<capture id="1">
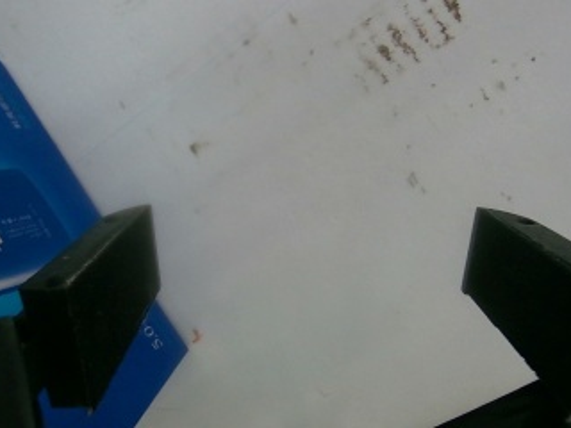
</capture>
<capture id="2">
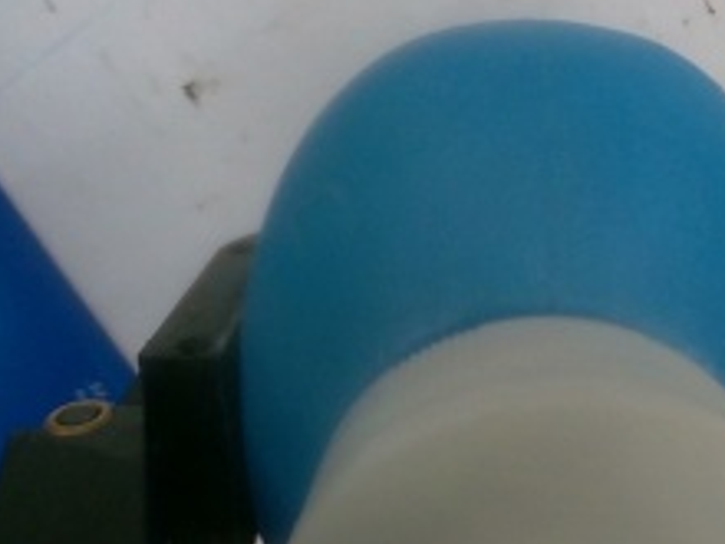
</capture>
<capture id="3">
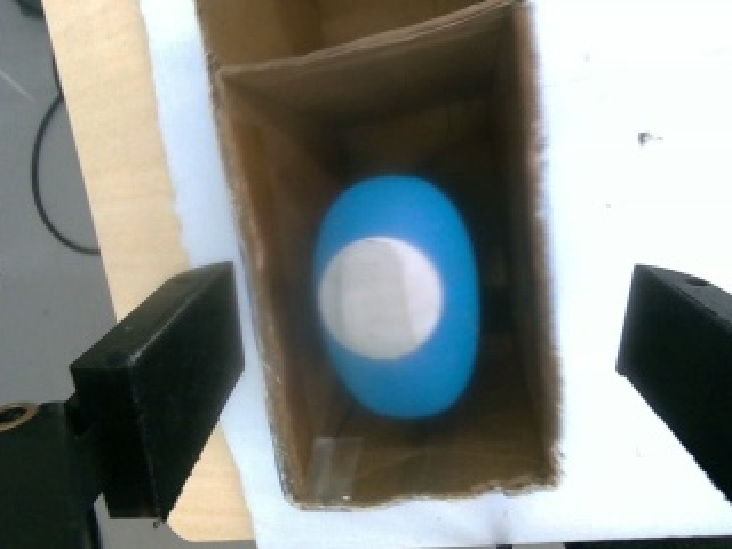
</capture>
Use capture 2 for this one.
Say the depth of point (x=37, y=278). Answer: 0.274 m
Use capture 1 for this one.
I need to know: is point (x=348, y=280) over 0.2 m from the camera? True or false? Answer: true
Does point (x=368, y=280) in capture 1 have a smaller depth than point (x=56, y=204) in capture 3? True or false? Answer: true
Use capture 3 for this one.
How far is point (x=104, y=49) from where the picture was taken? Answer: 0.361 m
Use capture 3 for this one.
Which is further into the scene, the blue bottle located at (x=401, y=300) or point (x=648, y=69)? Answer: point (x=648, y=69)
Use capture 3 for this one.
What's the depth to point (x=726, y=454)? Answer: 0.075 m
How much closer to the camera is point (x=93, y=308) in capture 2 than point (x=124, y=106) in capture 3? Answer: 0.071 m
